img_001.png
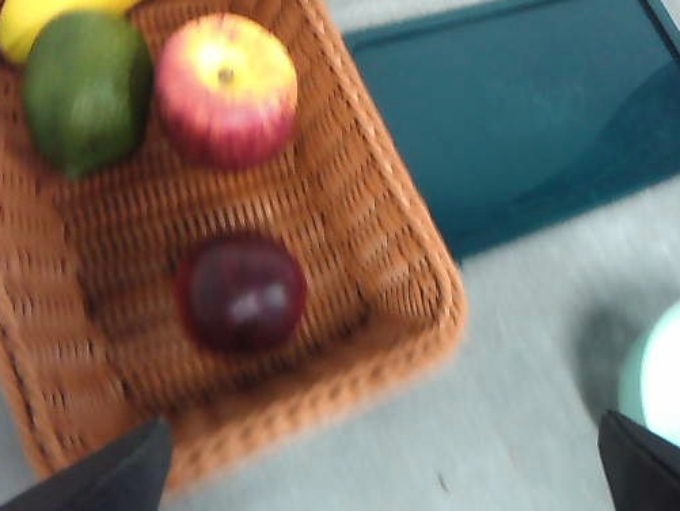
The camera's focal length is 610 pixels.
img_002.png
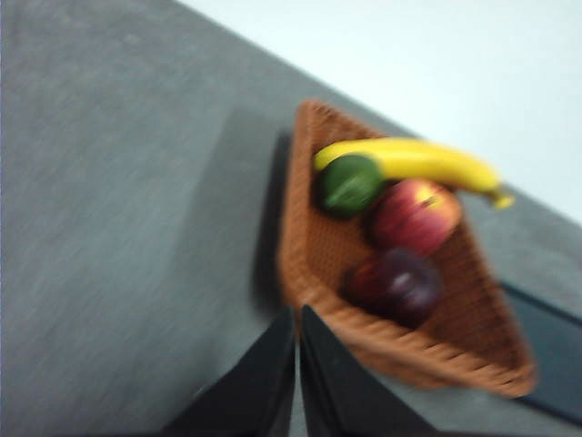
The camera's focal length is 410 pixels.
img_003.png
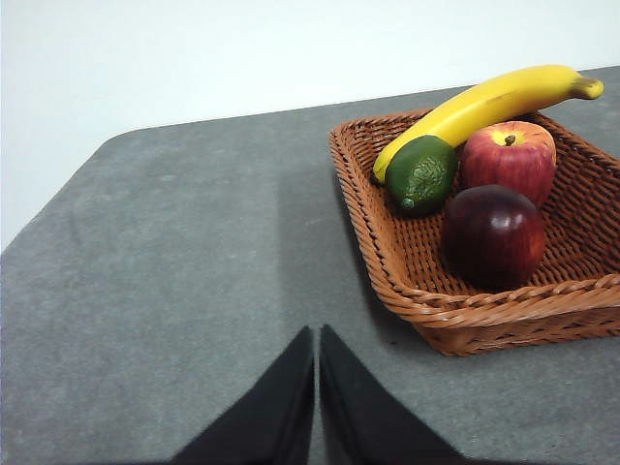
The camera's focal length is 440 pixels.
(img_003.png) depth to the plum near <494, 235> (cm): 26.2
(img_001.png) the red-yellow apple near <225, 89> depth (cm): 29.6
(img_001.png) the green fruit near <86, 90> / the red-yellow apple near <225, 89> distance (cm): 6.4
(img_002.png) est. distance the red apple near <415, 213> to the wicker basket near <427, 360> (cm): 14.0
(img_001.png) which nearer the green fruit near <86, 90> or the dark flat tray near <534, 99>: green fruit
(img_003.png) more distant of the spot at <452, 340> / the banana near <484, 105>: banana near <484, 105>
